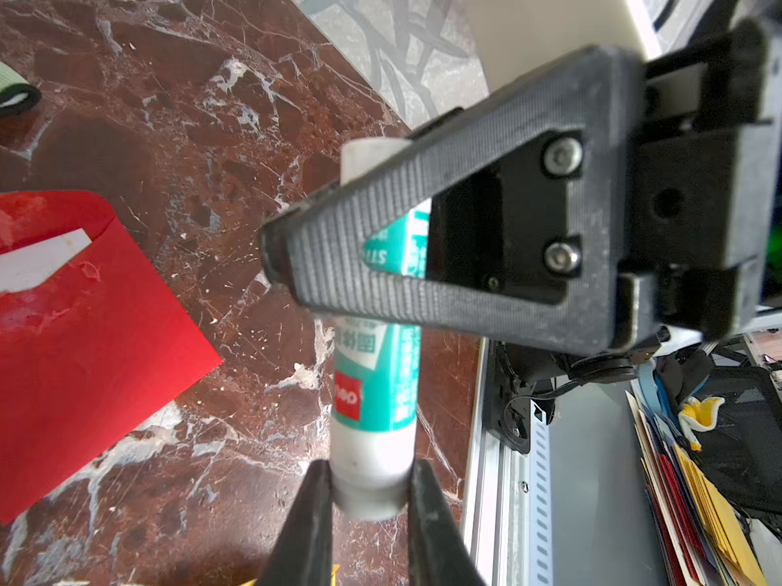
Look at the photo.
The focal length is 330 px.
**Question:** If the camera pans right, will the red envelope at (43, 369) drift toward the middle of the frame?
**Answer:** no

**Question:** If depth keying removed only the more distant of the red envelope at (43, 369) and the glue stick at (372, 422), would the glue stick at (372, 422) stay in the picture?
**Answer:** yes

**Question:** If one person said the glue stick at (372, 422) is left of the red envelope at (43, 369) and another said the red envelope at (43, 369) is left of the glue stick at (372, 422), which claim would be right, the first claim or the second claim?
**Answer:** the second claim

